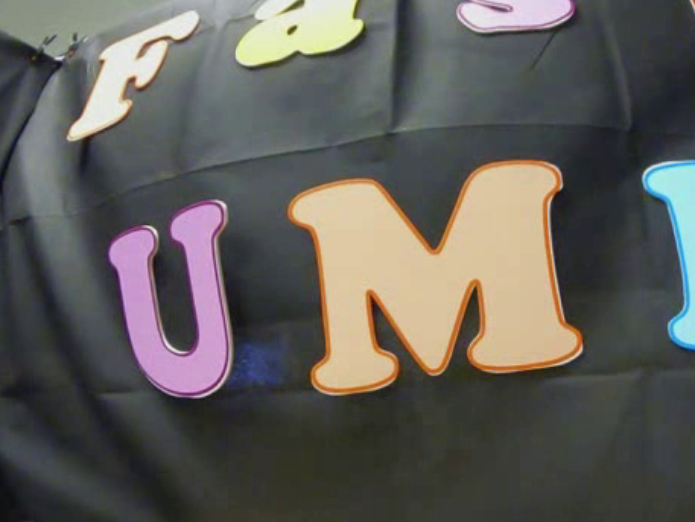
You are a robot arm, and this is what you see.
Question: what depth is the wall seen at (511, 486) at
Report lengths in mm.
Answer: It's 509 millimetres away.

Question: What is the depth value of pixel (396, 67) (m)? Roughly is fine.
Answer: Close to 0.63 metres.

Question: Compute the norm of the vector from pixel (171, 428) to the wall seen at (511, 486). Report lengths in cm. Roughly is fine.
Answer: Roughly 52 centimetres in a straight line.

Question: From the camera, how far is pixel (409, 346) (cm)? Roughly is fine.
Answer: That's 57 centimetres.

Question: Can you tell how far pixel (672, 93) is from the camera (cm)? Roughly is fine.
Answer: 48 centimetres.

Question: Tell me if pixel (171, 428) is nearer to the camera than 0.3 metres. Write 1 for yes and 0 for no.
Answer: 0

